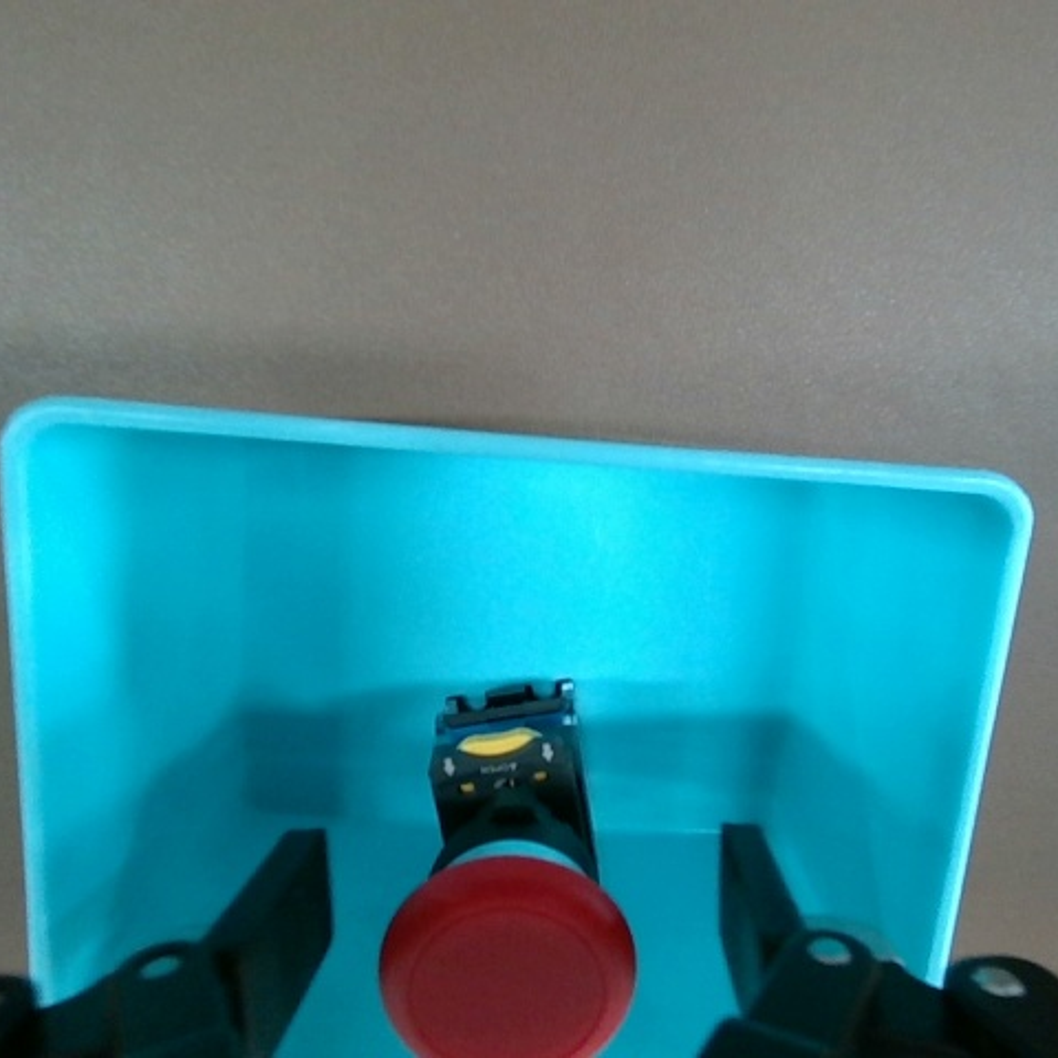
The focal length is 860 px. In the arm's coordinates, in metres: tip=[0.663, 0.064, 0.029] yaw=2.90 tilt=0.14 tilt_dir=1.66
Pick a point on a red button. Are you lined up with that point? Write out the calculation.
Red button: pixel (508, 966)
Where the gripper would land: (526, 861)
Gap right in the picture ≈ -0.002 m
Gap up in the picture ≈ 0.013 m, after correcting for the viewing angle (in raw pixels, the point is below the landing spot)
Picture right, in the arm's axes = (cos(yaw), sin(yaw)) = (cos(2.90), sin(2.90)) = (-0.971, 0.239)
Picture up, in the arm's axes = (-sin(yaw), cos(yaw)) = (-0.239, -0.971)
Move = gap right × picture right + gap up × picture up = -0.002 × (-0.971, 0.239) + 0.013 × (-0.239, -0.971) = (-0.001, -0.013) m
Target = tip + move = (0.663, 0.064) + (-0.001, -0.013) = (0.662, 0.051) m
Distance to move = √((-0.001)² + (-0.013)²) = 0.013 m
Lined up (within 0.02 m)? 0.013 < 0.02, so yes
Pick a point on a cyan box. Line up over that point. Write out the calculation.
Cyan box: pixel (970, 662)
Where the gripper would land: (526, 861)
Gap right in the picture ≈ 0.069 m
Gap up in the picture ≈ 0.049 m
Picture right, in the arm's axes = (cos(yaw), sin(yaw)) = (cos(2.90), sin(2.90)) = (-0.971, 0.239)
Picture up, in the arm's axes = (-sin(yaw), cos(yaw)) = (-0.239, -0.971)
Move = gap right × picture right + gap up × picture up = 0.069 × (-0.971, 0.239) + 0.049 × (-0.239, -0.971) = (-0.079, -0.031) m
Target = tip + move = (0.663, 0.064) + (-0.079, -0.031) = (0.584, 0.033) m
Distance to move = √((-0.079)² + (-0.031)²) = 0.085 m
Already lined up (within 0.02 m)? 0.085 ≥ 0.02, so no
